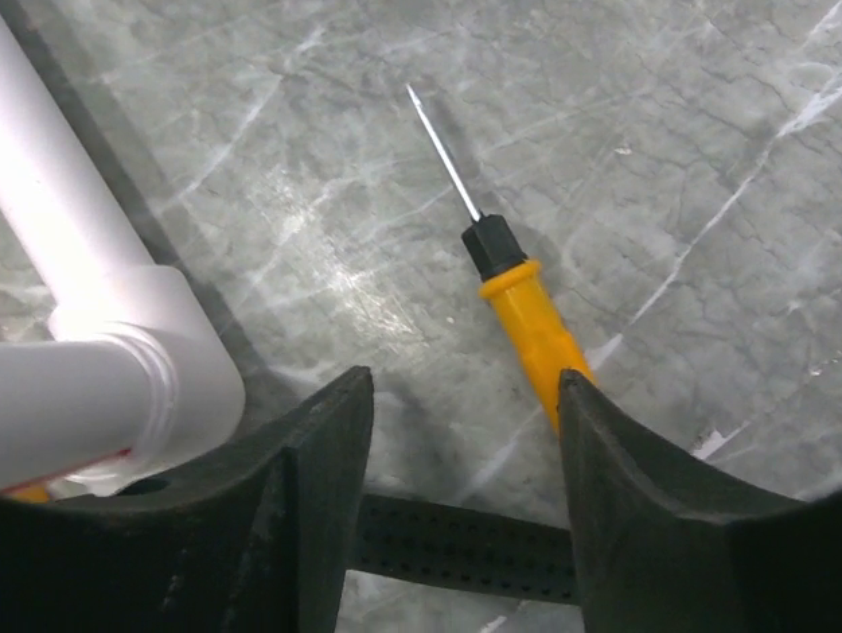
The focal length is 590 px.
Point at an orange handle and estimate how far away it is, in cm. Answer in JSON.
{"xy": [544, 342], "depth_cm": 15.6}
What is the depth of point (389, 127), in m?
0.176
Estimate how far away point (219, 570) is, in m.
0.065
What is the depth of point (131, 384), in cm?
11.3
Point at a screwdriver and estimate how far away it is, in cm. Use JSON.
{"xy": [511, 290], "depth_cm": 15.6}
